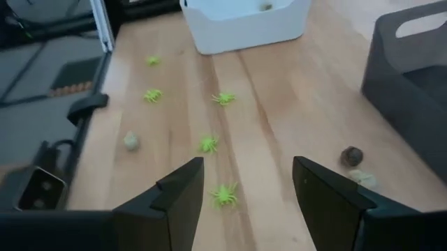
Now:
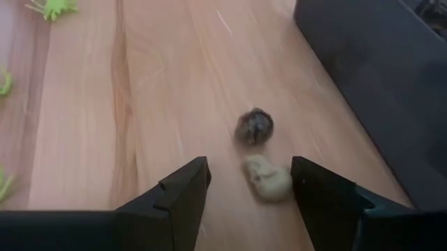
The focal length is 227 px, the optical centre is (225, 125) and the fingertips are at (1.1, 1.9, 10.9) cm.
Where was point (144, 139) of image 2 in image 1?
[290, 164]
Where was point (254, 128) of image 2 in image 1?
[352, 156]
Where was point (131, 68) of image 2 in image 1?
[272, 127]
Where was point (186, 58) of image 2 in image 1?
[301, 120]
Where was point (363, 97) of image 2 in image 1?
[419, 138]
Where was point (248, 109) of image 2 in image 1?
[347, 146]
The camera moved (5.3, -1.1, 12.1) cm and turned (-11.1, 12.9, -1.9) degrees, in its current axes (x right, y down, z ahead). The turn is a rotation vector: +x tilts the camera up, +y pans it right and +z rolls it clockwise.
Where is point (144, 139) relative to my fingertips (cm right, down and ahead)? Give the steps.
Match in image 1: (290, 164)
Lens distortion: small
With the camera's turn undone = (290, 164) rotated by (11.1, -12.9, 1.9) degrees = (236, 120)
Disparity in x = 236 − 144 = 92 px
Pixels from centre = 236 − 225 = 11 px
Depth = (focal length × move right − pixels from centre × move ahead) / disparity = (227 × 5.3 − 11 × 12.1) / 92 = (1203.1 − 133.1) / 92 = 1070 / 92 = 11.6 cm
Right of the camera = (x − centre x) × depth / focal length = (144 − 225) × 11.6 / 227 = -4.1 cm
Down from the camera = (y − centre y) × depth / focal length = (139 − 125) × 11.6 / 227 = 0.7 cm
Offset = (right, down, depth) − fingertips = (-4.1, 0.7, 11.6) − (1.1, 1.9, 10.9) = (-5.2, -1.2, 0.7) cm
Would the fingertips close on that exact spot? no
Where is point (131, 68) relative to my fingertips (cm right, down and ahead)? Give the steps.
Match in image 1: (272, 127)
Lens distortion: small
With the camera's turn undone = (272, 127) rotated by (11.1, -12.9, 1.9) degrees = (221, 83)
Disparity in x = 221 − 131 = 90 px
Pixels from centre = 221 − 225 = -4 px
Depth = (focal length × move right − pixels from centre × move ahead) / disparity = (227 × 5.3 − (-4) × 12.1) / 90 = (1203.1 − (-48.4)) / 90 = 1251.5 / 90 = 13.9 cm
Right of the camera = (x − centre x) × depth / focal length = (131 − 225) × 13.9 / 227 = -5.8 cm
Down from the camera = (y − centre y) × depth / focal length = (68 − 125) × 13.9 / 227 = -3.5 cm
Offset = (right, down, depth) − fingertips = (-5.8, -3.5, 13.9) − (1.1, 1.9, 10.9) = (-6.9, -5.4, 3.0) cm
Would the fingertips close on that exact spot? no
